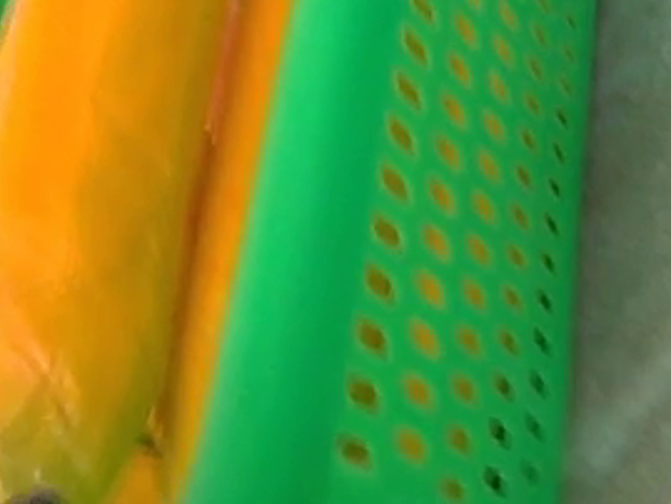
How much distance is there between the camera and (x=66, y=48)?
5.88 inches

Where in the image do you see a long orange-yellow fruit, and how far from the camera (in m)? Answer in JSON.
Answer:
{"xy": [108, 86], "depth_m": 0.147}

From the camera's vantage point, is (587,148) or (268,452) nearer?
(268,452)

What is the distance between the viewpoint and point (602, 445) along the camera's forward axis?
0.17m

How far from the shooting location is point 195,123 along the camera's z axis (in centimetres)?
15.4

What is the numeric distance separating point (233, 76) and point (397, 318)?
52mm

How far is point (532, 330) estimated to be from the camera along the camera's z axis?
0.532ft

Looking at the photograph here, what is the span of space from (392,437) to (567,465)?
62 mm

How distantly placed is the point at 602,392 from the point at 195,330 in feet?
0.26

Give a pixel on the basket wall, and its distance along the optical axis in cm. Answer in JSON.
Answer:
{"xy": [445, 210], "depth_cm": 14.3}

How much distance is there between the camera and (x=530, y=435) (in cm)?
15.9

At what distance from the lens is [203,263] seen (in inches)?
5.75

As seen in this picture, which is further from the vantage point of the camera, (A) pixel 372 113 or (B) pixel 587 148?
(B) pixel 587 148

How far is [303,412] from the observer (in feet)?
0.31

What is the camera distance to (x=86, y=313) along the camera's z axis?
138 millimetres

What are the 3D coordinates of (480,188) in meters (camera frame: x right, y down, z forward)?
(0.023, -0.010, 0.152)

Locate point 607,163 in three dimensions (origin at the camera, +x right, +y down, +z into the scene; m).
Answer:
(0.055, -0.018, 0.195)

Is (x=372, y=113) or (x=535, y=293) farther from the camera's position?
(x=535, y=293)

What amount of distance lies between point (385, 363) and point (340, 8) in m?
0.05
